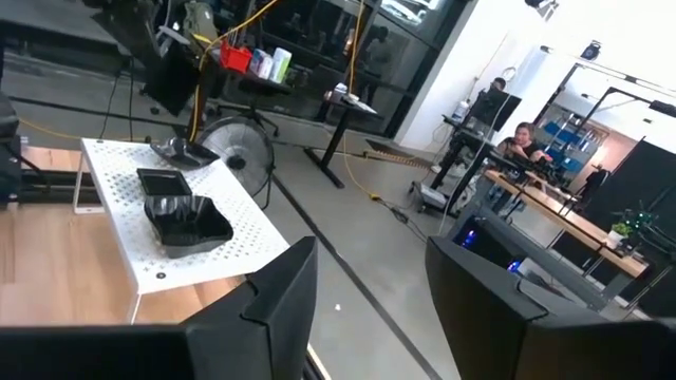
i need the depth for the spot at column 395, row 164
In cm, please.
About 480.0 centimetres from the camera.
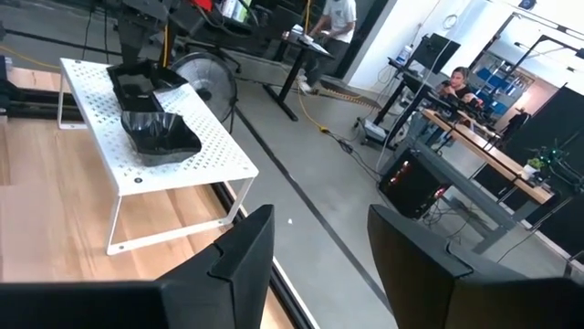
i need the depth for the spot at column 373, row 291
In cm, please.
About 182.6 centimetres from the camera.
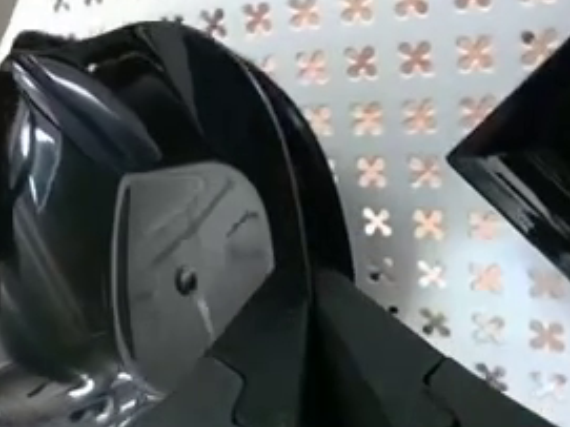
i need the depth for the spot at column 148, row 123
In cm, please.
About 13.0 centimetres from the camera.
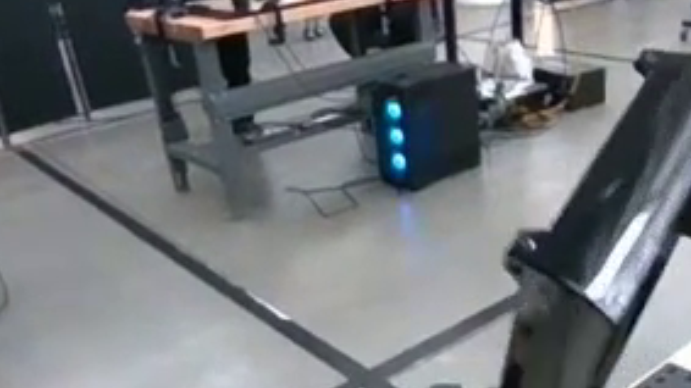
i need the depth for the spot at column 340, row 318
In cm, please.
About 263.8 centimetres from the camera.
